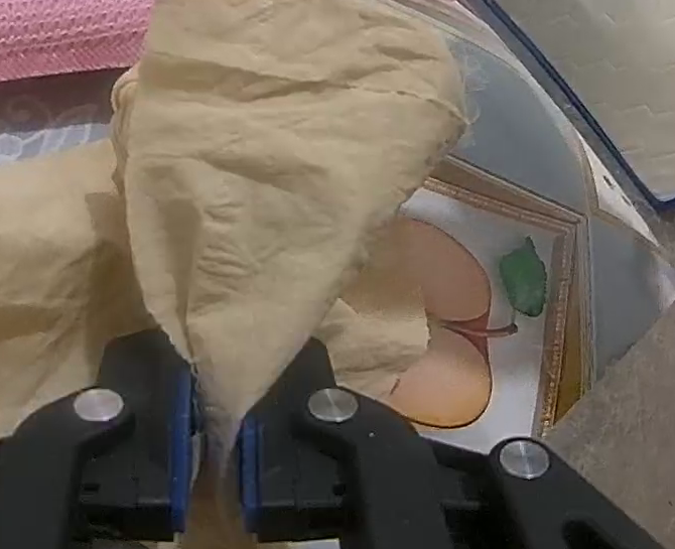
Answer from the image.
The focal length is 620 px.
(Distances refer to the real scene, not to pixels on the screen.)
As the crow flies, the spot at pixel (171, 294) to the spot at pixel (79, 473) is 3.0 cm.
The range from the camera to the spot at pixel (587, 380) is 19.5 cm.
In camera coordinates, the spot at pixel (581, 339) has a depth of 20.2 cm.
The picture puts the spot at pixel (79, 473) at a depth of 6.9 cm.
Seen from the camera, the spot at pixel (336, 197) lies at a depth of 8.8 cm.
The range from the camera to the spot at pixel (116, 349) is 8.9 cm.
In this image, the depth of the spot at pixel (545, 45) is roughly 146.7 cm.
